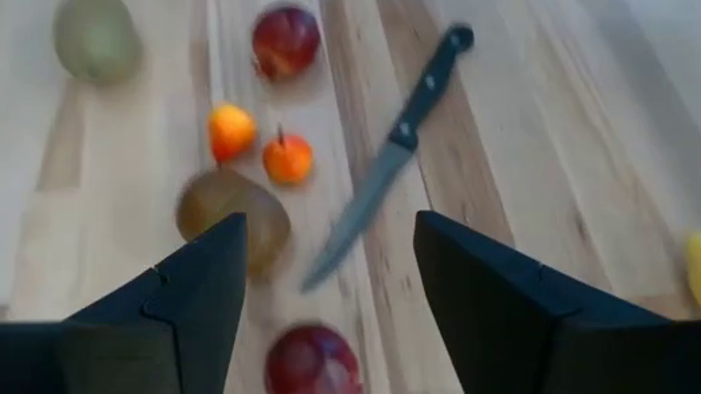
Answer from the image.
Still short of the dark red apple at <287, 38> after the jaws advance 400 millimetres straight ahead?
=> No.
Compute the up-down displacement of the dark red apple at <287, 38> from the gripper's pointing axis in the end effector's frame. Tell me briefly.
=> Roughly 26 millimetres up.
How far laterally do the gripper fingers have to travel to be aligned with the dark red apple at <287, 38>? Tell me briefly.
=> That's 19 millimetres to the left.
